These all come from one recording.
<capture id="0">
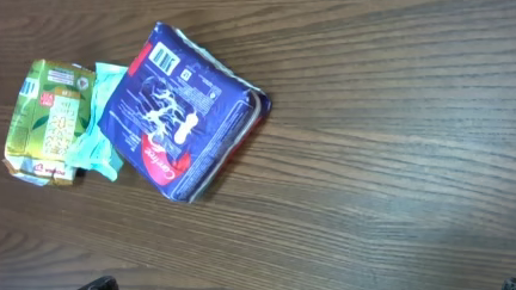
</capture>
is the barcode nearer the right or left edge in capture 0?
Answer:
left
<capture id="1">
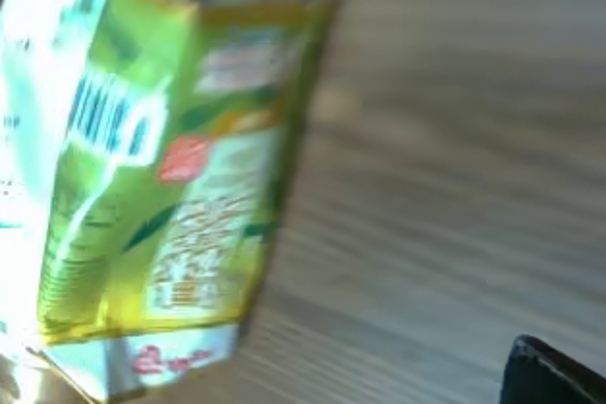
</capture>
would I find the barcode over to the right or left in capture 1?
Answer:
left
